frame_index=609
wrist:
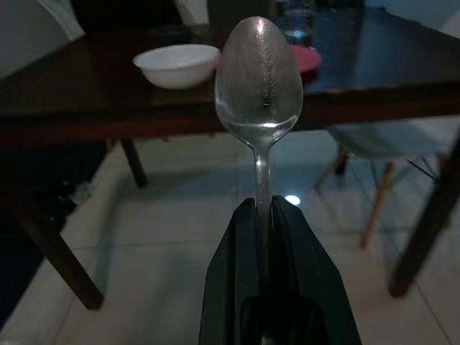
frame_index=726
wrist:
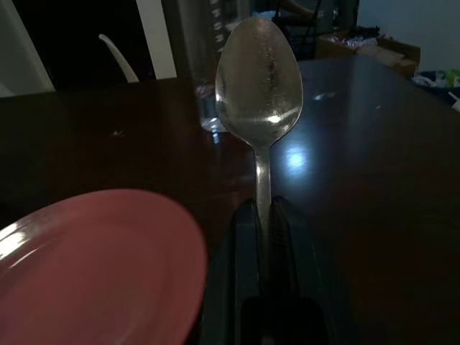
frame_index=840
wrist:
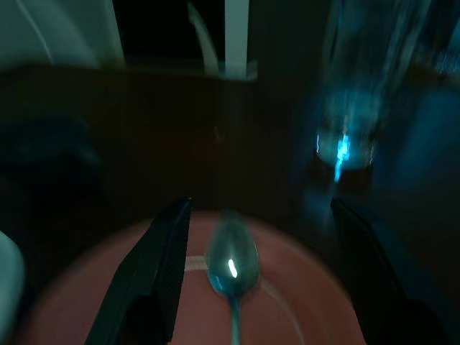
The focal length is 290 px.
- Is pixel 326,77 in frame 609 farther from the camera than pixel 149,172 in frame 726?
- yes
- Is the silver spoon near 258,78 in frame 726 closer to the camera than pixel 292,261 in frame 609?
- no
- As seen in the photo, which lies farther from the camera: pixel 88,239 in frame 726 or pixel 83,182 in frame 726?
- pixel 83,182 in frame 726
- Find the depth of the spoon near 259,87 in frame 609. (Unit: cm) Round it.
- 13 cm
